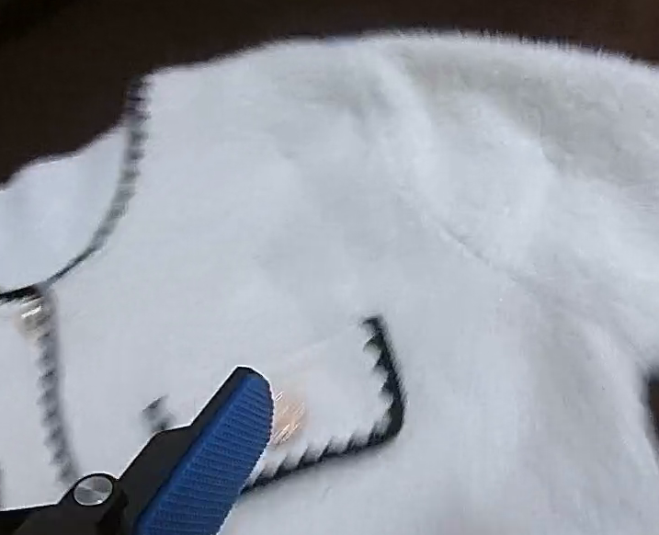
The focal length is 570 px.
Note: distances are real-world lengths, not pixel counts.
Give an estimate of the distance between the point at <594, 101> and the point at <372, 177>.
4.4 inches
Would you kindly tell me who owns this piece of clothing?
Sorry, the photo can't show that.
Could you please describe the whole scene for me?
A fuzzy white garment with black trim lies spread out on a dark brown surface. It has a rounded neckline, a pocket-like detail edged in black, and shiny gold-toned buttons. A black and blue gripper finger reaches in from the lower left, and the picture is slightly blurry.
closest to cam between the point at <120, 5> and the fluffy white cardigan near <342, 341>?
The fluffy white cardigan near <342, 341>
Does the camera see the point at <621, 31> from a shorter distance than the point at <100, 28>?
Yes
